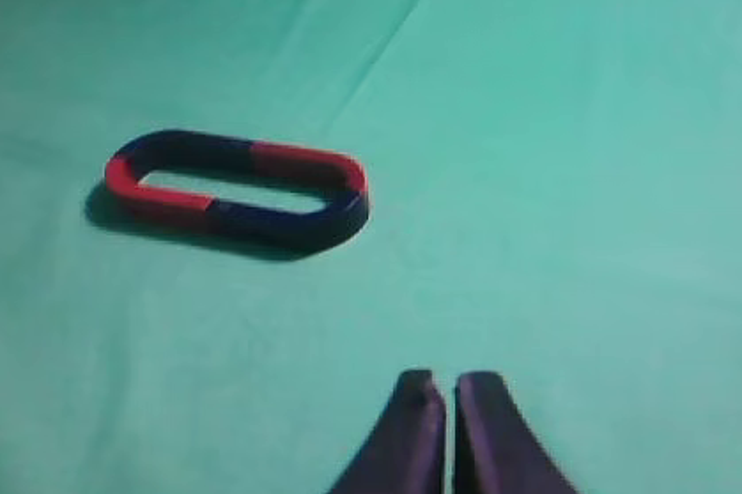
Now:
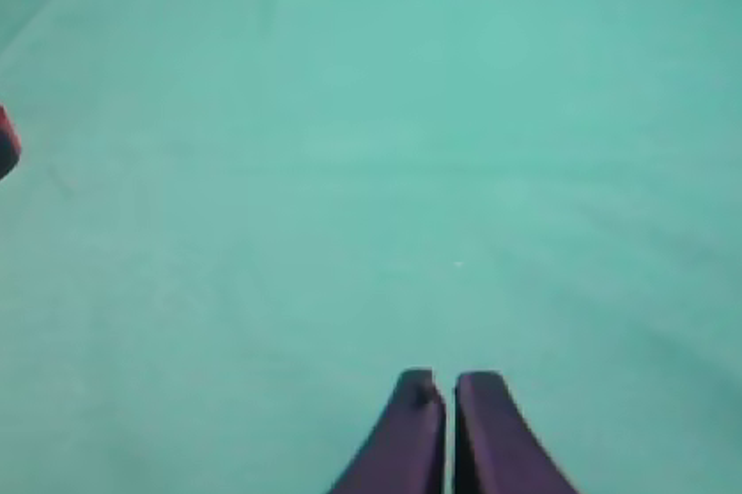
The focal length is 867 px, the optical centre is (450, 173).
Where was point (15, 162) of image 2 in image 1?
[365, 220]
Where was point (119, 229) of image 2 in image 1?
[448, 312]
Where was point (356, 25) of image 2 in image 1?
[671, 116]
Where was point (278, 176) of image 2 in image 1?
[587, 286]
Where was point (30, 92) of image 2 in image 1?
[377, 140]
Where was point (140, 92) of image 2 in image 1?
[468, 160]
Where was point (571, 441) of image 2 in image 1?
out of view
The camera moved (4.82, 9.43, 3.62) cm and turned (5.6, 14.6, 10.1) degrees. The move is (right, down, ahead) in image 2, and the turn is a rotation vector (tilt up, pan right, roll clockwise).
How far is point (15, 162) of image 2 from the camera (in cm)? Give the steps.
In image 1: (365, 220)
Lens distortion: small
Corrected for the turn = (365, 220) rotated by (-5.6, -14.6, -10.1) degrees = (148, 347)
Shift in y = 347 - 162 = 185 px
Pixels from centre = 347 - 173 = 174 px
Depth = (focal length · move down - pixels from centre · move ahead) / shift = (867 · 9.43 - 174 · 3.62) / 185 = (8175.81 - 629.88) / 185 = 7545.93 / 185 = 40.8 cm
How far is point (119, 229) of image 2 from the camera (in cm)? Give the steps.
In image 1: (448, 312)
Lens distortion: small
Corrected for the turn = (448, 312) rotated by (-5.6, -14.6, -10.1) degrees = (255, 424)
Shift in y = 424 - 229 = 195 px
Pixels from centre = 424 - 173 = 251 px
Depth = (focal length · move down - pixels from centre · move ahead) / shift = (867 · 9.43 - 251 · 3.62) / 195 = (8175.81 - 908.62) / 195 = 7267.19 / 195 = 37.3 cm
